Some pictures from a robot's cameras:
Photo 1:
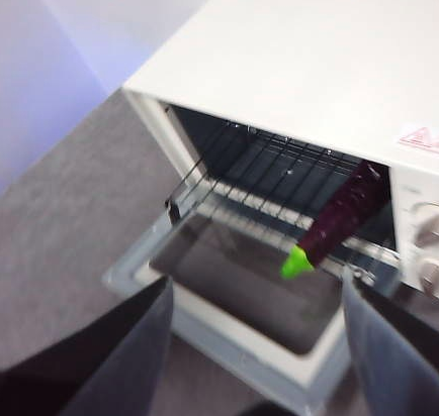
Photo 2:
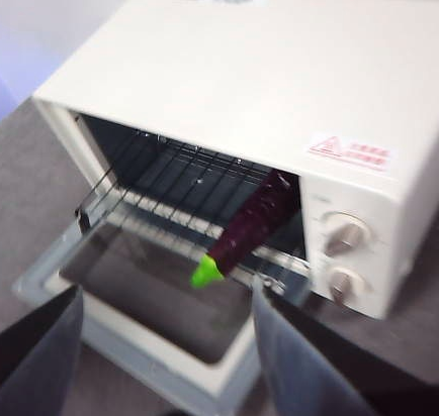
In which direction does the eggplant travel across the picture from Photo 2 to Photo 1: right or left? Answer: right
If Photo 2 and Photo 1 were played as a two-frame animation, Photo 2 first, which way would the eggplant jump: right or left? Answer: right
